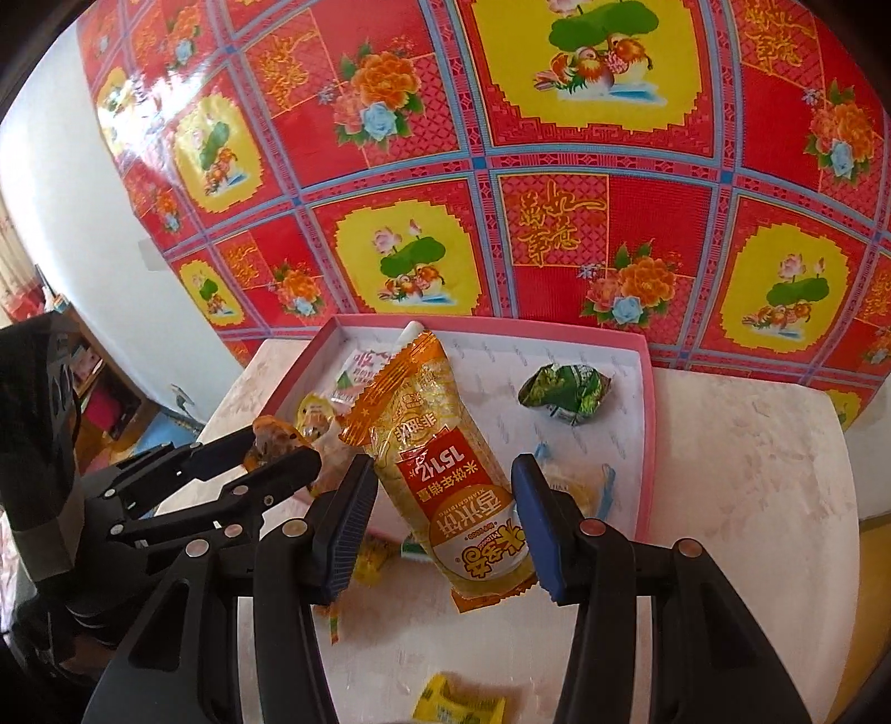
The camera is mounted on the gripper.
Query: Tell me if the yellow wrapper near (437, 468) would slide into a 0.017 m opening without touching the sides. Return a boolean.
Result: false
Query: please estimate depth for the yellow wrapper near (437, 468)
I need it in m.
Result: 0.109 m
